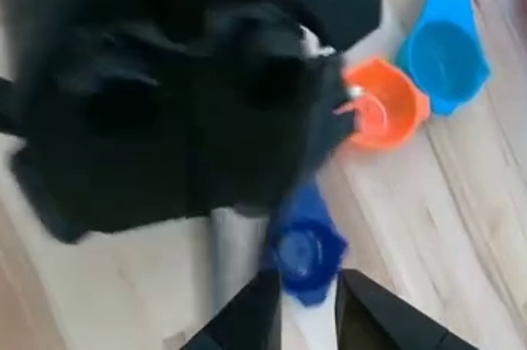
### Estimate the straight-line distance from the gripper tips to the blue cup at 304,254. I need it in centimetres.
Roughly 22.6 cm

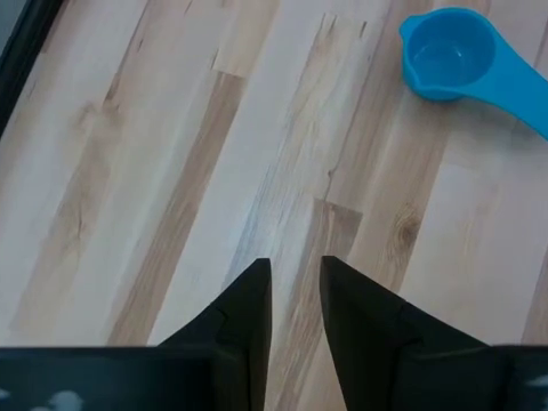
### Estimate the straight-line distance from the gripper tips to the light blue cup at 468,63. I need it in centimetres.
Roughly 27.1 cm

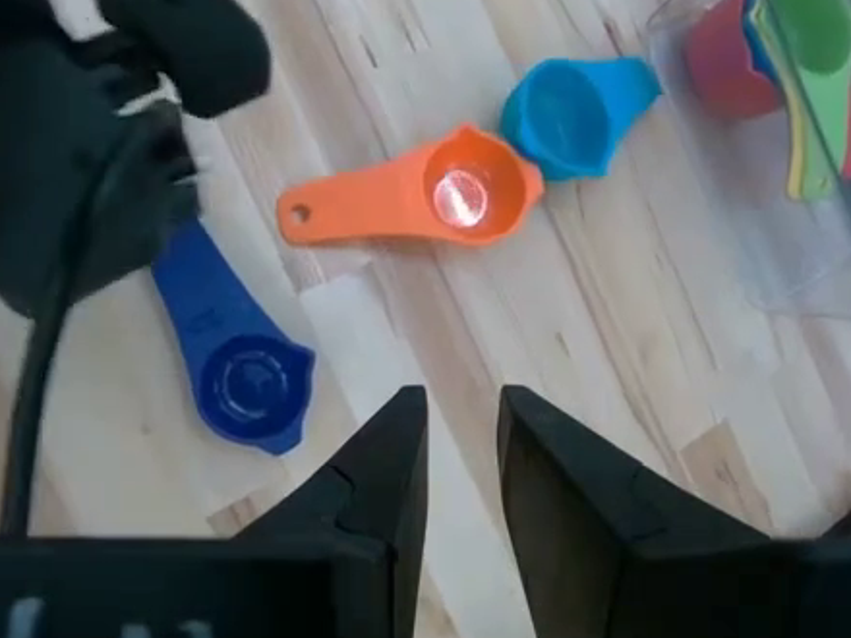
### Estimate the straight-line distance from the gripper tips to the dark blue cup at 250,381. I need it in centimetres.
Roughly 21.1 cm

